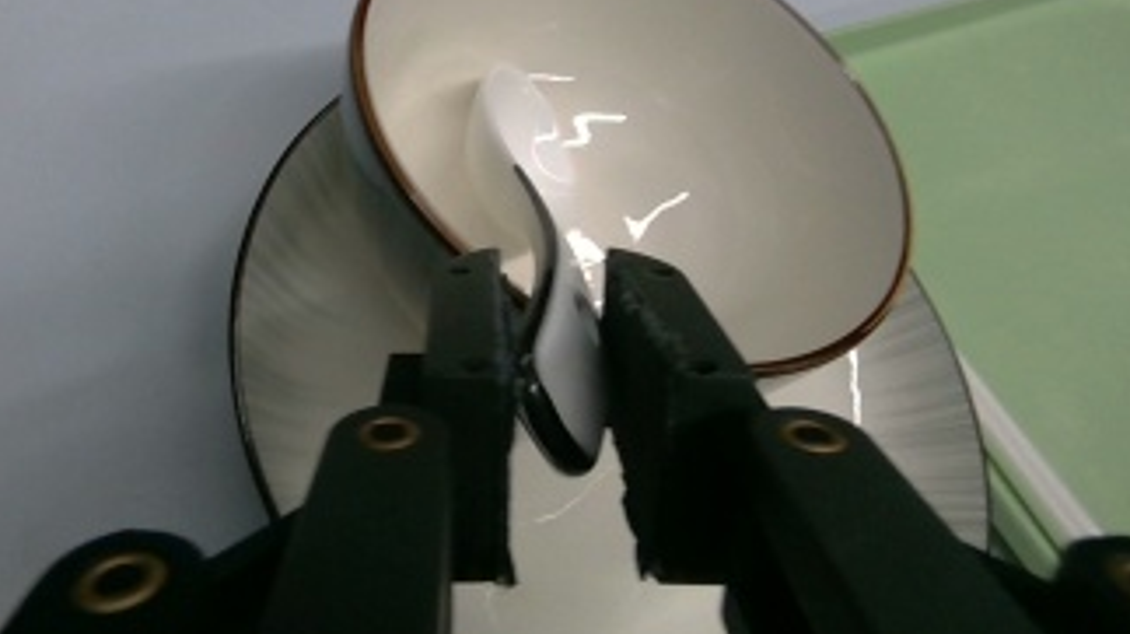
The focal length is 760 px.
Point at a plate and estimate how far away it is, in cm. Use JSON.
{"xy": [585, 625], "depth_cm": 16.1}
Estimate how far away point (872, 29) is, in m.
0.305
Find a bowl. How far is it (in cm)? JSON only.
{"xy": [718, 134], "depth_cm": 18.8}
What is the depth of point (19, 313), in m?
0.161
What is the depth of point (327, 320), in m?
0.168
